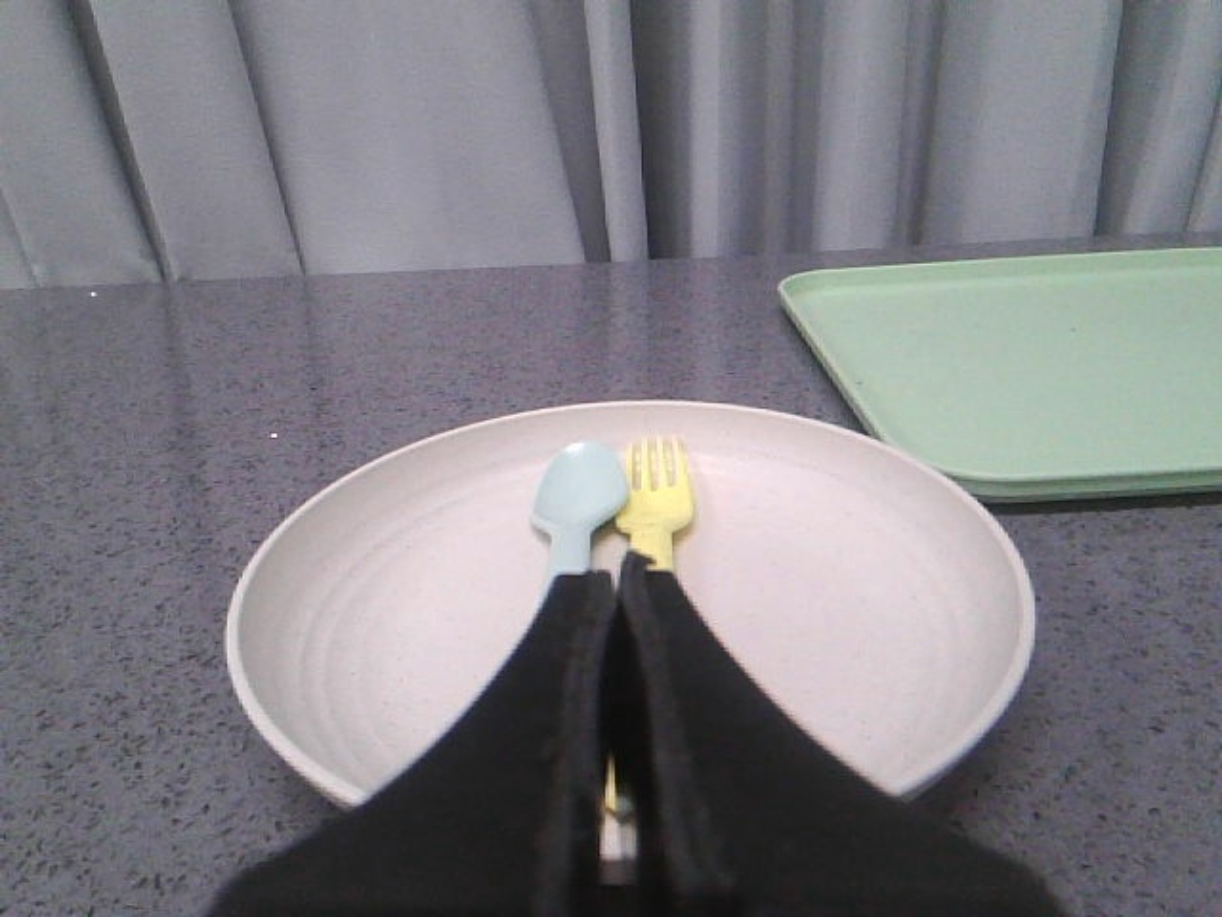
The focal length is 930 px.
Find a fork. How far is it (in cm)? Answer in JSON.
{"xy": [659, 507], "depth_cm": 30.6}
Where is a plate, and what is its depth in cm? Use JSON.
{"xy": [850, 574], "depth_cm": 27.7}
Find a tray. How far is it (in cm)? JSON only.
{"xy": [1051, 377], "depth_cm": 40.8}
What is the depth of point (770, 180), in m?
0.668
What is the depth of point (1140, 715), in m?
0.223
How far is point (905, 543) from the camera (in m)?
0.279
